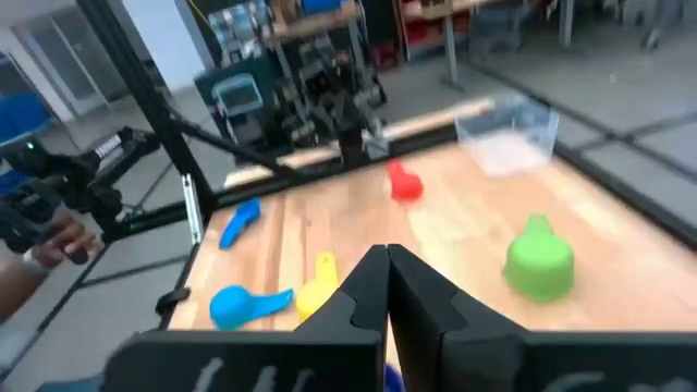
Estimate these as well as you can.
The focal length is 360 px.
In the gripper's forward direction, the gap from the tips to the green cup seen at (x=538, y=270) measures 25.6cm.
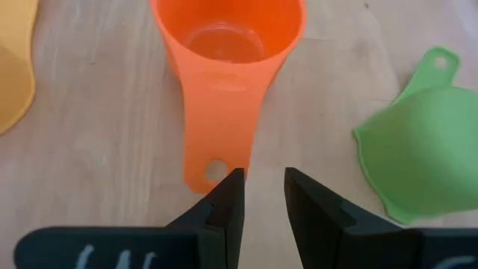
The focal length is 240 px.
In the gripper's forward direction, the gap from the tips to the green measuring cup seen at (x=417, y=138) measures 2.5cm.
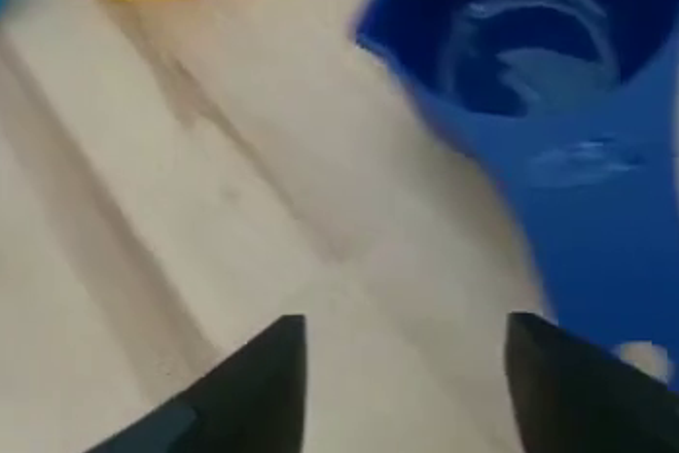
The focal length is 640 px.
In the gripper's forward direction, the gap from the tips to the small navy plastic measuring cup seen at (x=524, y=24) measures 9.5cm.
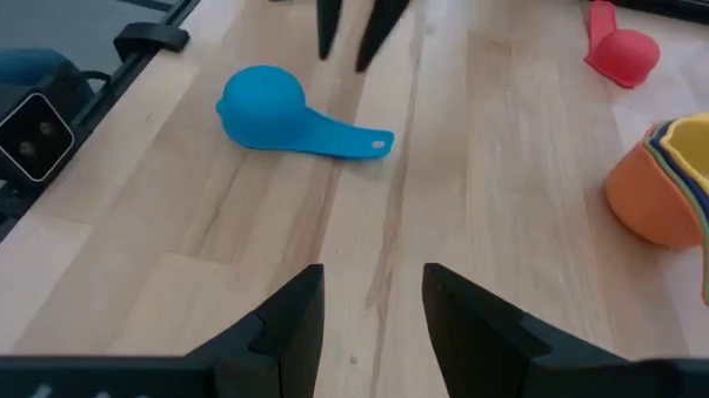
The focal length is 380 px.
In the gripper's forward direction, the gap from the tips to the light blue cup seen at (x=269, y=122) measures 17.5cm.
